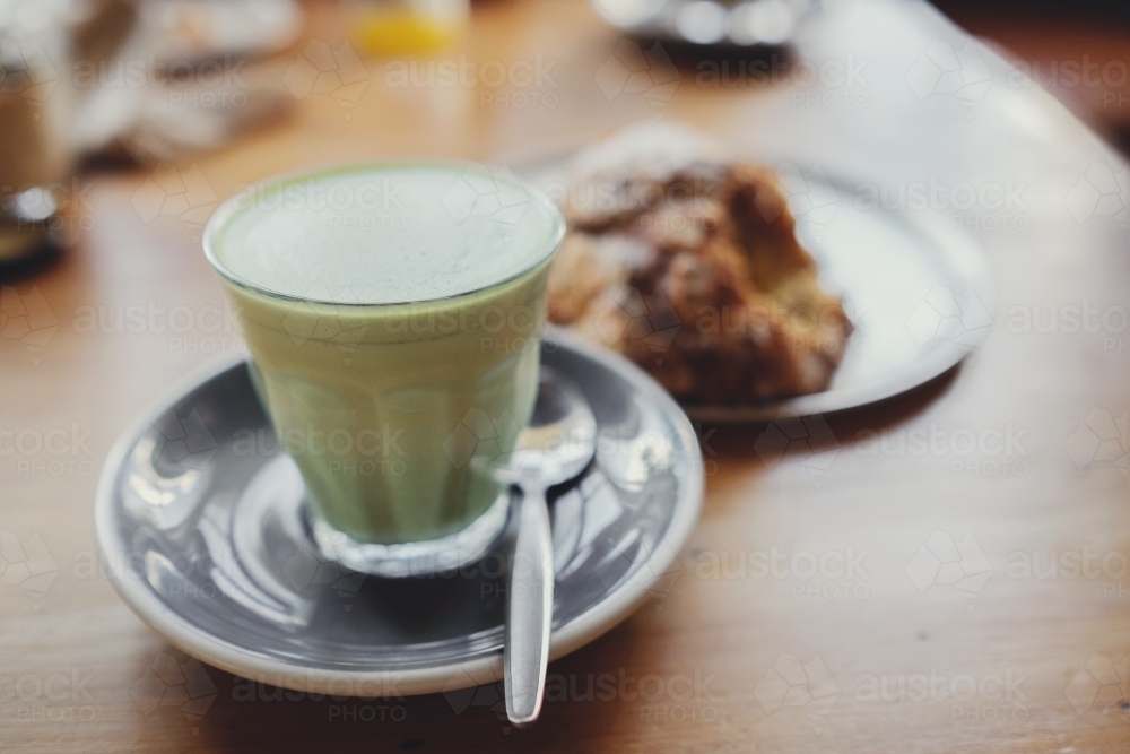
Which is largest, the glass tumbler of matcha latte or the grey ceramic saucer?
grey ceramic saucer
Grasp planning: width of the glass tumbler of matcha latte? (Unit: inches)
2.7
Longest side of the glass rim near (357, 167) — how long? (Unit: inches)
3.4
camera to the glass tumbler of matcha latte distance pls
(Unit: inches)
12.7
